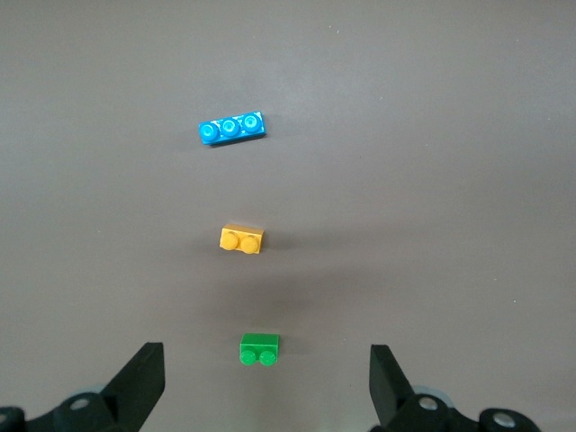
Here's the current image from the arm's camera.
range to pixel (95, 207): 57.4 centimeters
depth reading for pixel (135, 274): 59.6 centimeters
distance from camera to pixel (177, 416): 64.8 centimeters
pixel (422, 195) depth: 57.1 centimeters
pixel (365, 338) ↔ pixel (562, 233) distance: 37.6 centimeters
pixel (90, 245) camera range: 58.6 centimeters
